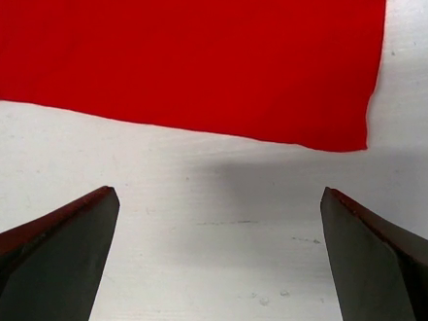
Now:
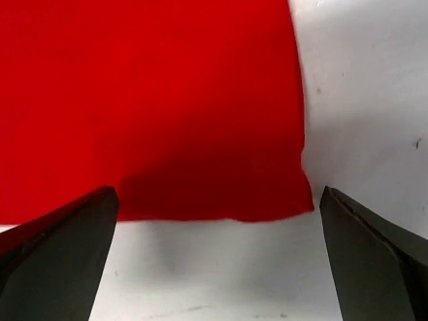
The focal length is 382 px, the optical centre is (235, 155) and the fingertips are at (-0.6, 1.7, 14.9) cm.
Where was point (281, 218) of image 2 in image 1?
[340, 151]
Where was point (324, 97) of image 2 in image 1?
[397, 58]
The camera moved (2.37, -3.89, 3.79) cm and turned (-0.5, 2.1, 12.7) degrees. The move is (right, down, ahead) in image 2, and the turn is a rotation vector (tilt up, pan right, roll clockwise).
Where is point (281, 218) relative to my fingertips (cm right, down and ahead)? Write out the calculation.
Same point in image 1: (340, 151)
Lens distortion: small
Without the rotation = (340, 151) rotated by (0.5, -2.1, -12.7) degrees = (321, 126)
Shift in y = 126 - 218 = -92 px
Pixels from centre = 126 - 155 = -29 px
Depth = (focal length × move down - pixels from centre × move ahead) / shift = (382 × (-3.89) - (-29) × 3.79) / (-92) = (-1485.98 - (-109.91)) / (-92) = -1376.07 / (-92) = 15.0 cm
Right of the camera = (x - centre x) × depth / focal length = (281 - 235) × 15.0 / 382 = 1.8 cm
Down from the camera = (y - centre y) × depth / focal length = (218 - 155) × 15.0 / 382 = 2.5 cm
Offset = (right, down, depth) - fingertips = (1.8, 2.5, 15.0) - (-0.6, 1.7, 14.9) = (2.4, 0.8, 0.1) cm
Between the fingers? maybe
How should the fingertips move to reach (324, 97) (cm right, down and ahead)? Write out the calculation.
Same point in image 1: (397, 58)
Lens distortion: small
Without the rotation = (397, 58) rotated by (0.5, -2.1, -12.7) degrees = (356, 24)
Shift in y = 24 - 97 = -73 px
Pixels from centre = 24 - 155 = -131 px
Depth = (focal length × move down - pixels from centre × move ahead) / shift = (382 × (-3.89) - (-131) × 3.79) / (-73) = (-1485.98 - (-496.49)) / (-73) = -989.49 / (-73) = 13.6 cm
Right of the camera = (x - centre x) × depth / focal length = (324 - 235) × 13.6 / 382 = 3.2 cm
Down from the camera = (y - centre y) × depth / focal length = (97 - 155) × 13.6 / 382 = -2.1 cm
Offset = (right, down, depth) - fingertips = (3.2, -2.1, 13.6) - (-0.6, 1.7, 14.9) = (3.8, -3.8, -1.3) cm
Between the fingers? no
